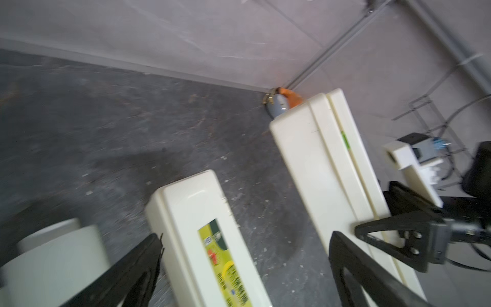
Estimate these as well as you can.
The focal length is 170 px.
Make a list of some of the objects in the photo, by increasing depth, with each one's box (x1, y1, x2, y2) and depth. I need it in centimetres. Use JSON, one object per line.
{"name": "white plastic container", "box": [145, 170, 272, 307], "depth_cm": 20.0}
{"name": "white plastic container", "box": [270, 89, 425, 298], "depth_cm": 22.0}

